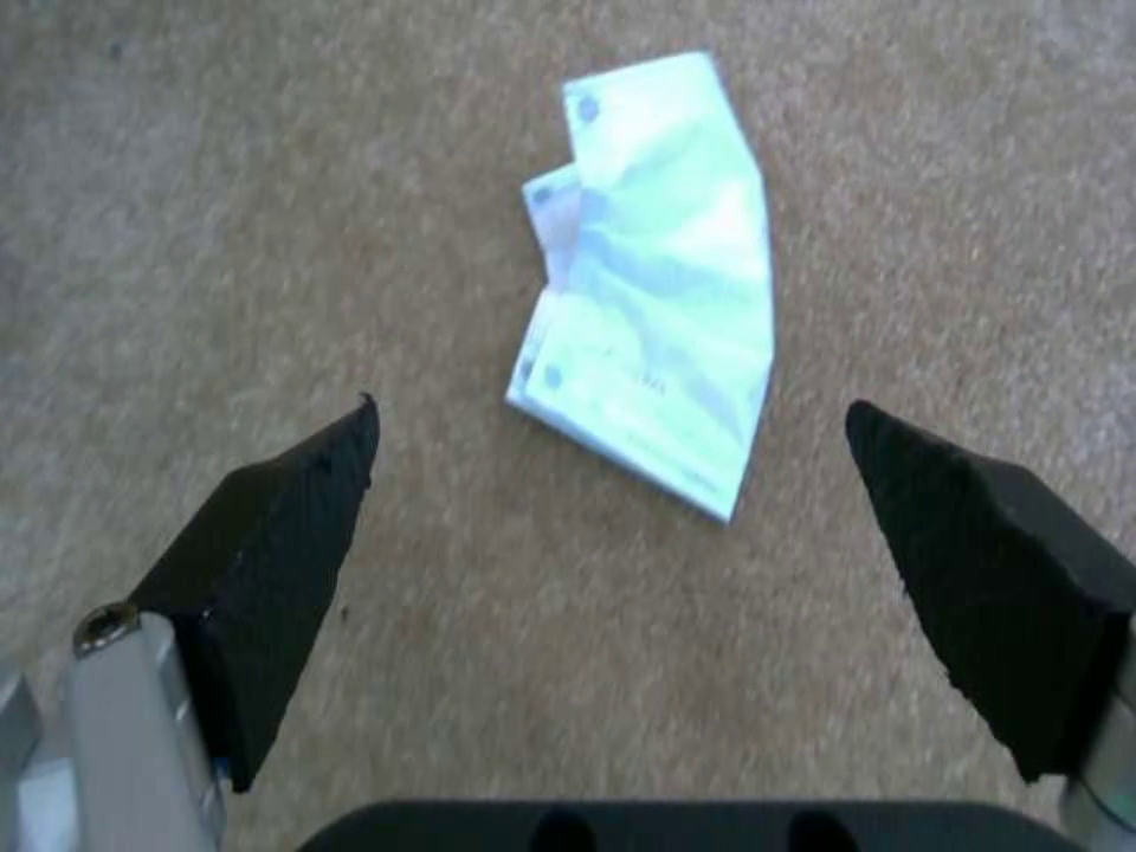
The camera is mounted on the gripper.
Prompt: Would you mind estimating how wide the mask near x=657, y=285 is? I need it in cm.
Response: approximately 8.6 cm

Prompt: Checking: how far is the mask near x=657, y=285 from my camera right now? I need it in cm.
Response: approximately 21.1 cm

